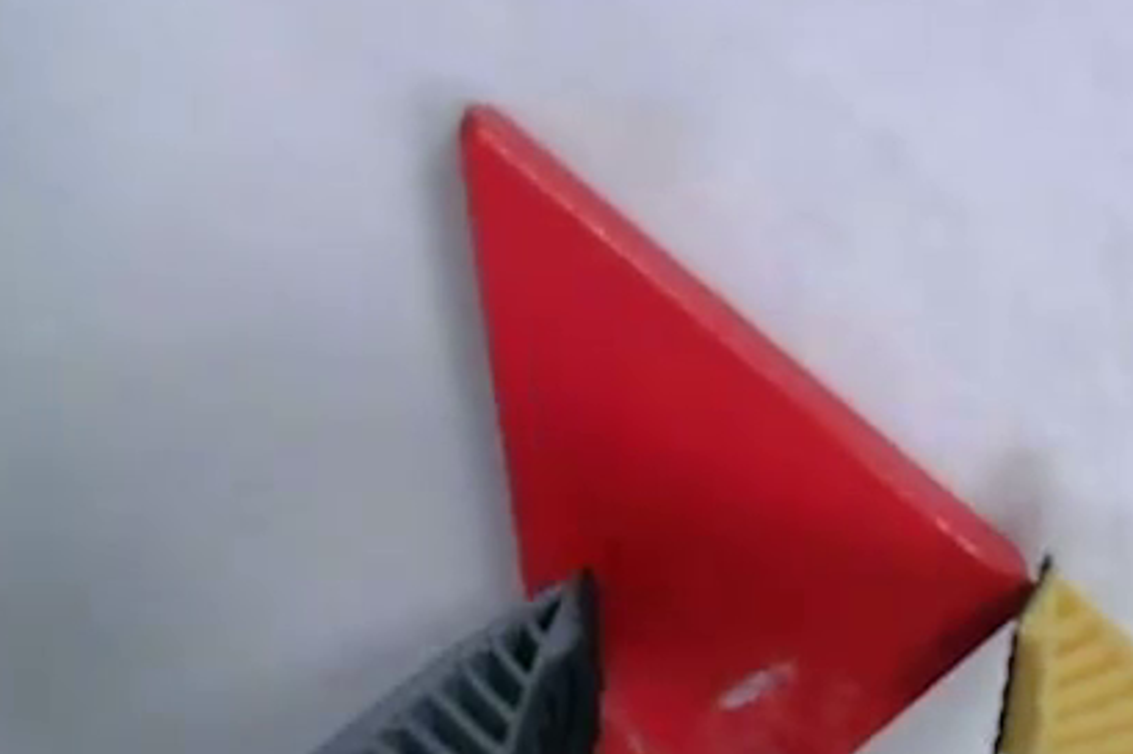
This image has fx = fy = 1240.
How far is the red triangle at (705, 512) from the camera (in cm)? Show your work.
True span ≈ 4.0 cm
Edges: (517, 541), (930, 478)
Span in the image = sqrt((930 - 517)^2 + (541 - 478)^2) = 418 px
Depth = focal length * true span / span in the image = 1240 * 4.0 / 418 = 11.9 cm
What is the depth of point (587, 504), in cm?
11.7
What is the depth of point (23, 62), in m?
0.110
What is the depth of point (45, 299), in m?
0.119
